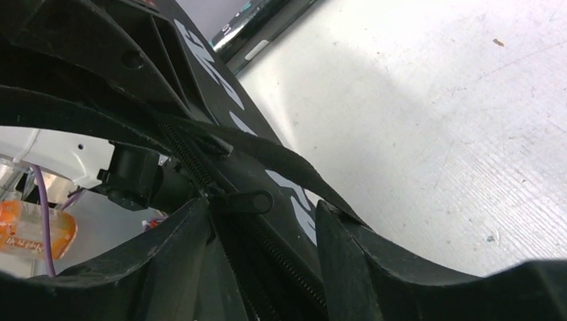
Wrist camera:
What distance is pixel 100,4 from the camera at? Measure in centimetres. Around 12.7 centimeters.
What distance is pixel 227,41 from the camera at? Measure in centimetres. Around 53.5 centimeters.
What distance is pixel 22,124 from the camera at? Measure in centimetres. Around 12.7 centimeters.
